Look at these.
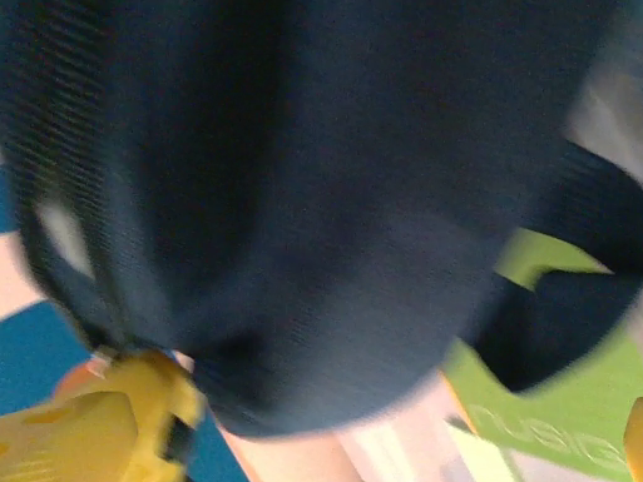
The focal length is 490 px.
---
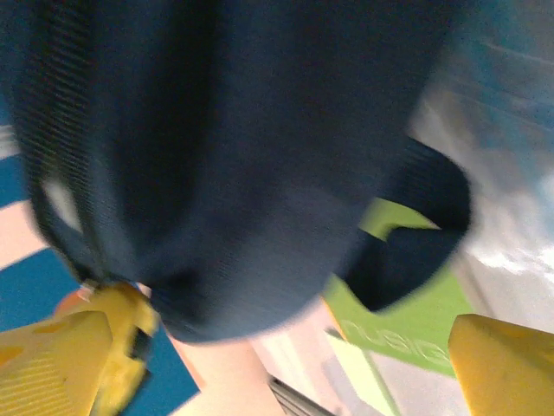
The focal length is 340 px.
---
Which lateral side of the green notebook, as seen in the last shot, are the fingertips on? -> left
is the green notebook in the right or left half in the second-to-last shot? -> right
